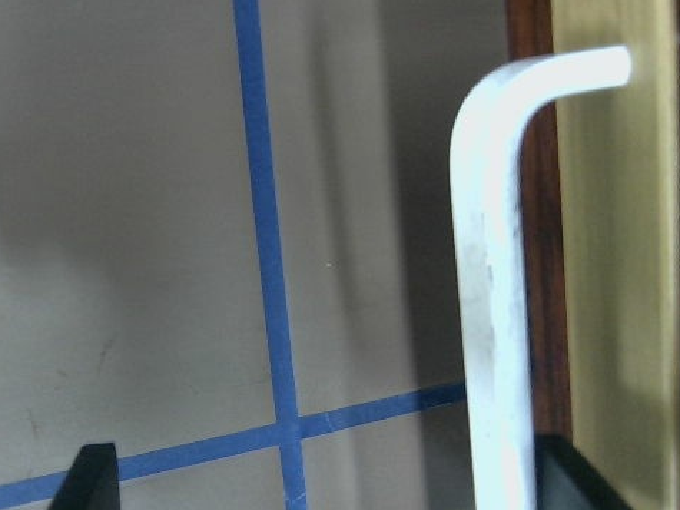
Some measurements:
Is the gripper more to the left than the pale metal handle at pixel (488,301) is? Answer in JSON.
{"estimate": true}
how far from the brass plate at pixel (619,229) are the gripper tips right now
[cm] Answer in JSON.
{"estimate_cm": 8.7}
